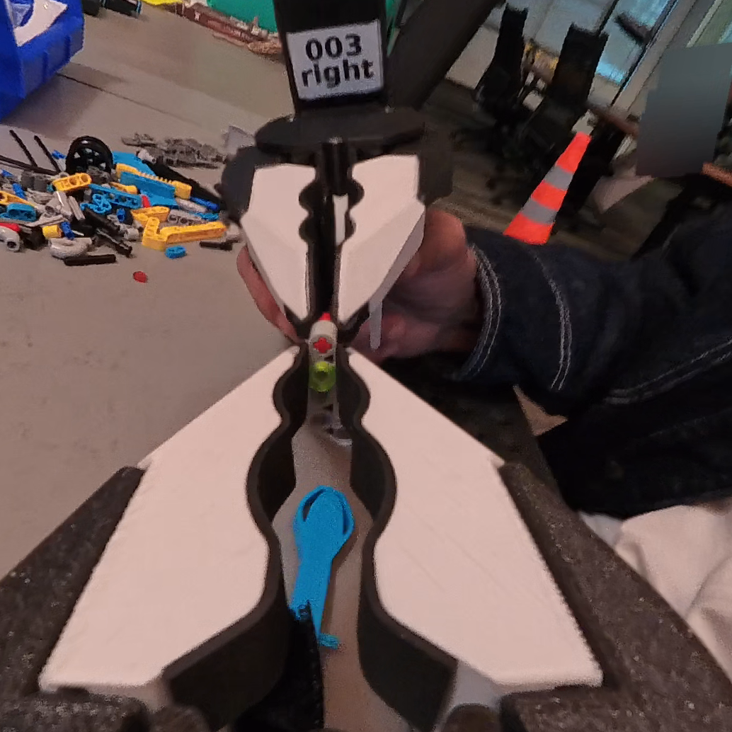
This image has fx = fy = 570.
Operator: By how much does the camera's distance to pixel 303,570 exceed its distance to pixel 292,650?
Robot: 28 mm
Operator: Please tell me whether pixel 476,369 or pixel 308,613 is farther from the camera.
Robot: pixel 476,369
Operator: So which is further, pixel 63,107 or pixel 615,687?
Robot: pixel 63,107
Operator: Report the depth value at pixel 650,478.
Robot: 357 mm
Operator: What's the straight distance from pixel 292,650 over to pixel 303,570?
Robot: 34 mm
